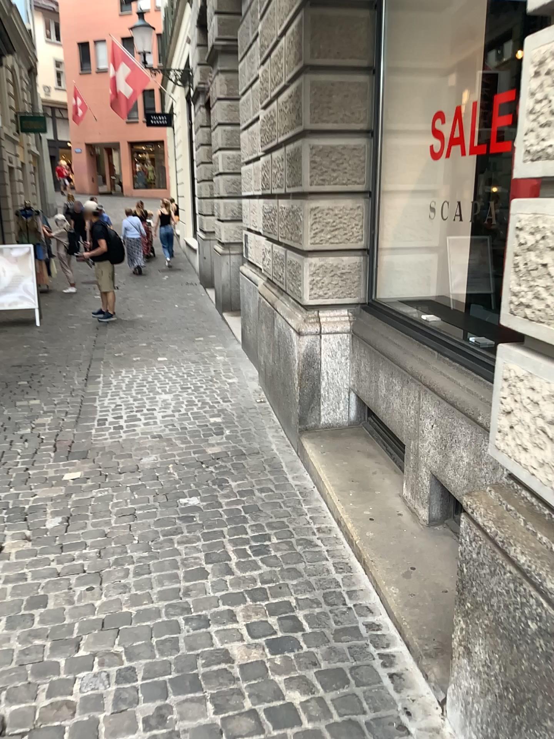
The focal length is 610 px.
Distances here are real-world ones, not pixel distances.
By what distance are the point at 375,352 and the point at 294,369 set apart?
0.67 metres

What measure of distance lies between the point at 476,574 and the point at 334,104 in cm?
263

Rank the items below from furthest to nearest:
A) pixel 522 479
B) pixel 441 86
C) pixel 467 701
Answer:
pixel 441 86, pixel 467 701, pixel 522 479

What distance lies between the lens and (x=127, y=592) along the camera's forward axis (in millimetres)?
2332

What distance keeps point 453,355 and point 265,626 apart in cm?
132

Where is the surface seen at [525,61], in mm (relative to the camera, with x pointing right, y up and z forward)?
(503, 606, 1236)

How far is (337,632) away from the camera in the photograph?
2076 mm

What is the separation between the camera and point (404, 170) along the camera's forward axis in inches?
138

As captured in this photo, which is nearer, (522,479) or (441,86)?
(522,479)

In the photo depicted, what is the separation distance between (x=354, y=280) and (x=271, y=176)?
0.98 m

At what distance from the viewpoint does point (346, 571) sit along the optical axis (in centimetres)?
244

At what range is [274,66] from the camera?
3.91 meters

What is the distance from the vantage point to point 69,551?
8.66ft

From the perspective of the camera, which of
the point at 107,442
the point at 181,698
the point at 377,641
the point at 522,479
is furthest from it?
the point at 107,442

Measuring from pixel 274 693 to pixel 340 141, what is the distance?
8.82 feet

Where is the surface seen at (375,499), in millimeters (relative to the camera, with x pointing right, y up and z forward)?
(461, -640, 2844)

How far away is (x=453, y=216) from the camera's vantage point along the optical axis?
12.1 ft

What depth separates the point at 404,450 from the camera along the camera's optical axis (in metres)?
2.95

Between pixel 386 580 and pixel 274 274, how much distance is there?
7.99 ft

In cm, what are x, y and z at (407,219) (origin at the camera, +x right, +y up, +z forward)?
(77, 83, 360)

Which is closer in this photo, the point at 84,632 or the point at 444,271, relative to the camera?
the point at 84,632

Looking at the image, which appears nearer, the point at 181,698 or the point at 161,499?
the point at 181,698

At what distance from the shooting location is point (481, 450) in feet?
7.22
